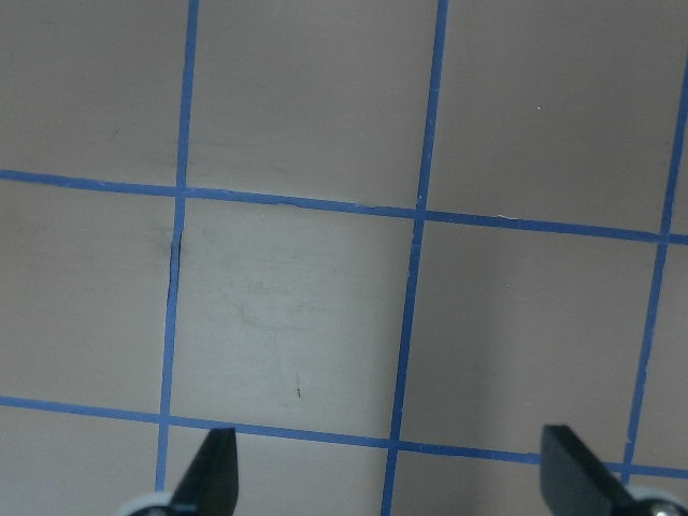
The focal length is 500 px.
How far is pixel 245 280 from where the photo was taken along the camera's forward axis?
0.506 m

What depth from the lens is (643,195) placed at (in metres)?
0.487

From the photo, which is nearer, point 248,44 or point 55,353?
point 248,44

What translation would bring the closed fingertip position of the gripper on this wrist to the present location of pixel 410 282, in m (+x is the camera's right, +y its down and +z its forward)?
(0.050, -0.033, 0.341)

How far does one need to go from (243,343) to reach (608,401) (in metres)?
0.378

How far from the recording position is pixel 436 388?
0.509 metres

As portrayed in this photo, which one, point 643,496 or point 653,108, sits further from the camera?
point 643,496

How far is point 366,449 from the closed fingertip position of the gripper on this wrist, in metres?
0.384

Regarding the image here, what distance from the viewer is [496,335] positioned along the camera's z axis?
503mm

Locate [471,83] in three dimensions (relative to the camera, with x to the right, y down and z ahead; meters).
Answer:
(0.119, -0.169, 0.483)

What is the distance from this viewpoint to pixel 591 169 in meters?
0.487

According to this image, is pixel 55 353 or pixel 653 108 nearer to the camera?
pixel 653 108

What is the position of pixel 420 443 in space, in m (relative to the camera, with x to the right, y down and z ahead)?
(0.075, 0.193, 0.515)

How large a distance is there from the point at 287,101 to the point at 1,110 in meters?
0.290

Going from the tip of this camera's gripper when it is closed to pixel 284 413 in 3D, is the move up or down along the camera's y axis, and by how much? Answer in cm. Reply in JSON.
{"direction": "down", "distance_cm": 10.4}

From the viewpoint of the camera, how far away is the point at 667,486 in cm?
51.1

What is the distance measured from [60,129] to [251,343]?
28.8 cm

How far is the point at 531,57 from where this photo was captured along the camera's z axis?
0.479m

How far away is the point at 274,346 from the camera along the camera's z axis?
1.676 ft

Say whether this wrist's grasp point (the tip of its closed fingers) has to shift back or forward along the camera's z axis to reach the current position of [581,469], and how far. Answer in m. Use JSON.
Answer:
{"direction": "back", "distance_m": 0.040}

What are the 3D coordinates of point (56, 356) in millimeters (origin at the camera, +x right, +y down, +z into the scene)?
(-305, 104, 518)

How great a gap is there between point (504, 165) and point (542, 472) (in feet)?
1.276

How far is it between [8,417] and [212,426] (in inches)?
8.66

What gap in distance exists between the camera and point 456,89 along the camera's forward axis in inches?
19.05

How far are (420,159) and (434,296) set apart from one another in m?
0.137
